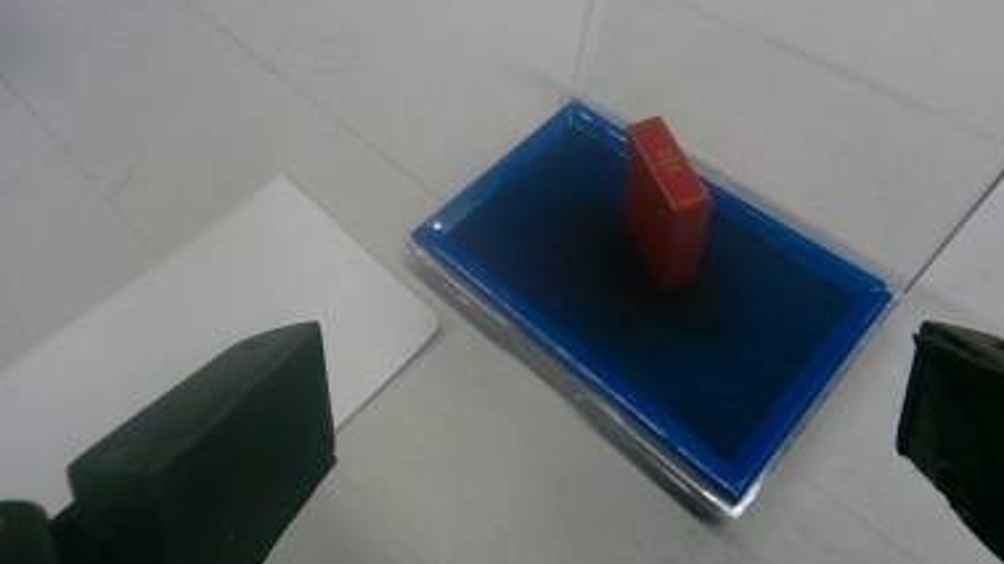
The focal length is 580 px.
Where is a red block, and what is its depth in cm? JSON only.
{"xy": [668, 202], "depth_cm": 14.3}
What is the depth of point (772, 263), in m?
0.182
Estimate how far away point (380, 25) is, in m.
0.282
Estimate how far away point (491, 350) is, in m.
0.191
